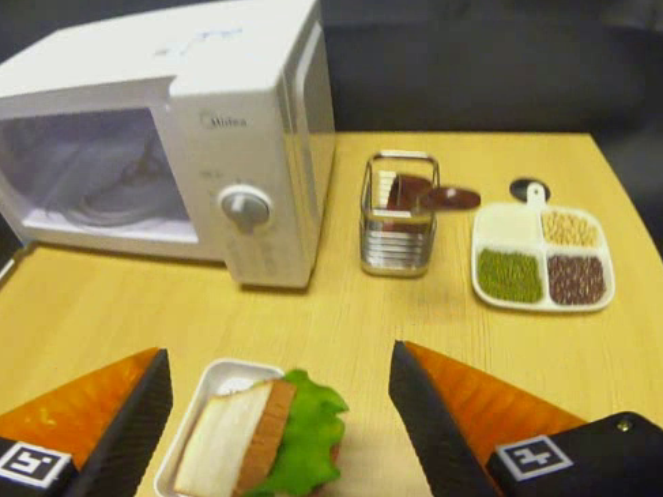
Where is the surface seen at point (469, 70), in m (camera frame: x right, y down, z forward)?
(0.218, -0.295, 0.586)

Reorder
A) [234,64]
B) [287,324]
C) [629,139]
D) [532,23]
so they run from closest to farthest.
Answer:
[234,64]
[287,324]
[532,23]
[629,139]

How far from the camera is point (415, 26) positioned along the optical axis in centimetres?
54.5

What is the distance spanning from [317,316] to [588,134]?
0.575 meters

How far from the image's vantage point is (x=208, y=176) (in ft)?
1.064

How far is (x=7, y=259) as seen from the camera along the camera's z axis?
449mm

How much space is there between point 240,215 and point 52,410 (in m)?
0.265

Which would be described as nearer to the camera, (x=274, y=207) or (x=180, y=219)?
(x=274, y=207)

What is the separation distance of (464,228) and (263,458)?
1.215 feet

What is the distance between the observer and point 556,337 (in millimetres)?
373

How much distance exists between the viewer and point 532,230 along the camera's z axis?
46.5 centimetres

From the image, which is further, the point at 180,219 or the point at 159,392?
the point at 180,219

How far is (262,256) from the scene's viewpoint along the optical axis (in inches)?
15.65

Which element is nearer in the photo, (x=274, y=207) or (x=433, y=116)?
(x=274, y=207)

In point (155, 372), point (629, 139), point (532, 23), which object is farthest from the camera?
point (629, 139)

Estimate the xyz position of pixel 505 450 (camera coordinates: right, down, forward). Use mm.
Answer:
(41, 54, 85)

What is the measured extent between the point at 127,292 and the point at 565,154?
64.3 cm

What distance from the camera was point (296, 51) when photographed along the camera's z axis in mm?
317

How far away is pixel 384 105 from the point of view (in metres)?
0.644

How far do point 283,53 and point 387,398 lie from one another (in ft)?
1.073

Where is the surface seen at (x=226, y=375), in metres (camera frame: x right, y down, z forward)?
(-0.085, 0.125, 0.350)

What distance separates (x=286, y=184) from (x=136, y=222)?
23.2cm

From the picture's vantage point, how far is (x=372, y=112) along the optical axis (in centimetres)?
65.5
